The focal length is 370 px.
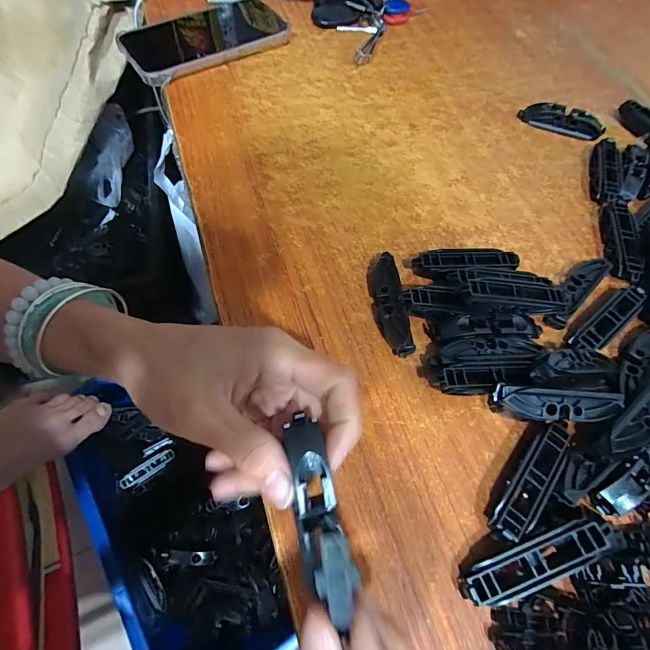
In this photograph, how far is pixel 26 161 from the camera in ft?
2.031

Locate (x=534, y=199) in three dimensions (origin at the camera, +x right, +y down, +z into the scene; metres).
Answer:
(0.187, -0.111, 0.333)

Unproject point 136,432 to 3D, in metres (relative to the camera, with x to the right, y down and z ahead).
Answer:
(-0.276, 0.157, 0.547)

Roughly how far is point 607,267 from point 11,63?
0.855 m

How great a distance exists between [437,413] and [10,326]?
254mm

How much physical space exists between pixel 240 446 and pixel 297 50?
0.436m

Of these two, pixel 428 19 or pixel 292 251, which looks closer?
pixel 292 251

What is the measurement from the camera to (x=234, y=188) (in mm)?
315

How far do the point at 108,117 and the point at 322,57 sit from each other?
0.501 metres

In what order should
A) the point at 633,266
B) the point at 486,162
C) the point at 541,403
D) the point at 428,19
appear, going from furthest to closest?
1. the point at 428,19
2. the point at 486,162
3. the point at 633,266
4. the point at 541,403

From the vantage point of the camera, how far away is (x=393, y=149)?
0.351 metres

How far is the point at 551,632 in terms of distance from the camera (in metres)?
0.187

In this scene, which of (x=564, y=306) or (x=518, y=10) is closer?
(x=564, y=306)

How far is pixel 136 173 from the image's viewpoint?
77.8 centimetres

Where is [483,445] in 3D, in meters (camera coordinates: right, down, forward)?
(0.100, 0.076, 0.235)

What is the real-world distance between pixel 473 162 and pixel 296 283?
0.707 ft

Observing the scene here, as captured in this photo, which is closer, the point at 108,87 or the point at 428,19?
the point at 428,19

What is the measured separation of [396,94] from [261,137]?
155mm

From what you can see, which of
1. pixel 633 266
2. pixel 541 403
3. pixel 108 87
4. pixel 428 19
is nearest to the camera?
pixel 541 403

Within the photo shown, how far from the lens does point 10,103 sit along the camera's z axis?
1.940ft

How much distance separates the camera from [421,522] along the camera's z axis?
21.4 cm

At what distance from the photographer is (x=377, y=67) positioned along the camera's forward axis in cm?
40.2

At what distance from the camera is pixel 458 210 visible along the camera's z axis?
0.322 metres
